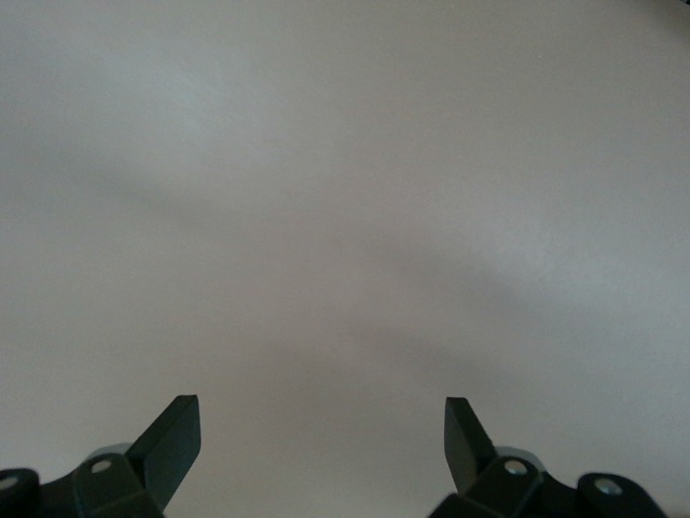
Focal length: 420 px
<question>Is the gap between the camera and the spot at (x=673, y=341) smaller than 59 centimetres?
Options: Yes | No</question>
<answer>Yes</answer>
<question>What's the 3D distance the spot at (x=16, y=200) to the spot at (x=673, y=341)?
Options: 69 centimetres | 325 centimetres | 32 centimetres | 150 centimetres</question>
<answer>69 centimetres</answer>
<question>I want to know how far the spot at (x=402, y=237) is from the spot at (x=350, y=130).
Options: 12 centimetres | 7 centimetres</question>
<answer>12 centimetres</answer>
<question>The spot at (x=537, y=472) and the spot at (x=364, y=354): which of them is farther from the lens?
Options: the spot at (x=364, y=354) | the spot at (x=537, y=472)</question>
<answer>the spot at (x=364, y=354)</answer>
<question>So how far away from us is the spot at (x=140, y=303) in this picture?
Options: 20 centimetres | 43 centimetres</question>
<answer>43 centimetres</answer>
